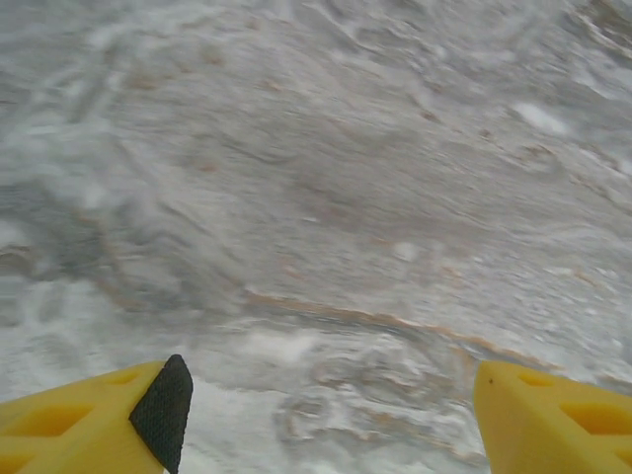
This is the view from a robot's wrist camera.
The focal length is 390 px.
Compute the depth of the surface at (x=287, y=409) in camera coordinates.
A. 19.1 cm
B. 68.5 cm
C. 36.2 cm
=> A
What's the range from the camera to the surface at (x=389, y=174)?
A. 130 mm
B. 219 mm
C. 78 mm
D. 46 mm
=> B
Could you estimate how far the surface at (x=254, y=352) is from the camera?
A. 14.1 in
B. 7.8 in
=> B
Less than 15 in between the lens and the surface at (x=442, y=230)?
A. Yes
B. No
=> A
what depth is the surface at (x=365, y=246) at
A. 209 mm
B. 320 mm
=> A
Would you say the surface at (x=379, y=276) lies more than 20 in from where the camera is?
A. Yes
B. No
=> B
